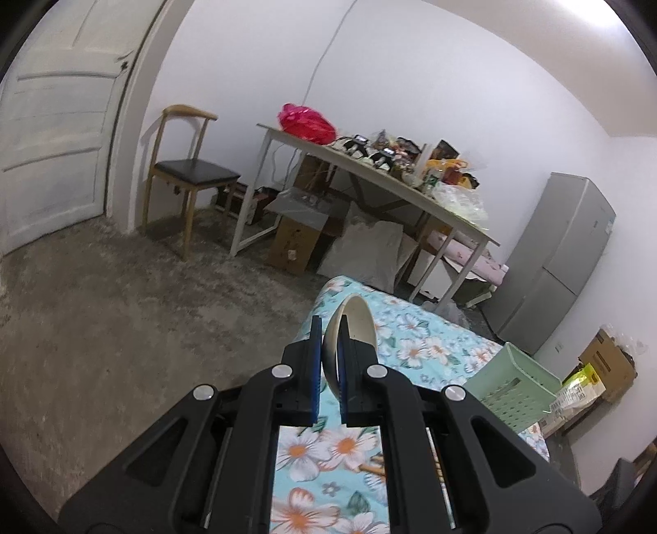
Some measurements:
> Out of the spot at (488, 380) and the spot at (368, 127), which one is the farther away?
Given the spot at (488, 380) and the spot at (368, 127), the farther one from the lens is the spot at (368, 127).
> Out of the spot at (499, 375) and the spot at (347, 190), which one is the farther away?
Given the spot at (499, 375) and the spot at (347, 190), the farther one from the lens is the spot at (347, 190).
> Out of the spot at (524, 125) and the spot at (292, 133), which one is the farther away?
Given the spot at (524, 125) and the spot at (292, 133), the farther one from the lens is the spot at (524, 125).
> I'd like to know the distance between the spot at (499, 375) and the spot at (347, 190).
The actual distance between the spot at (499, 375) and the spot at (347, 190) is close to 1.94 m.
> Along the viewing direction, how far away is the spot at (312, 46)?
In camera coordinates, the spot at (312, 46) has a depth of 1.65 m.
